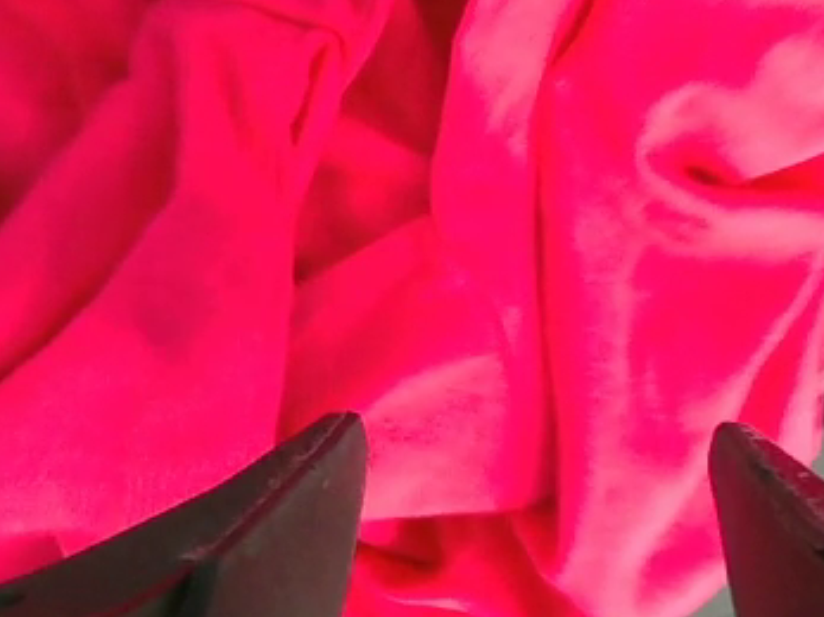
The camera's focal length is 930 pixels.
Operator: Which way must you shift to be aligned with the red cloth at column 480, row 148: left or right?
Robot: left
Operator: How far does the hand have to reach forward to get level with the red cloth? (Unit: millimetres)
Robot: roughly 55 mm
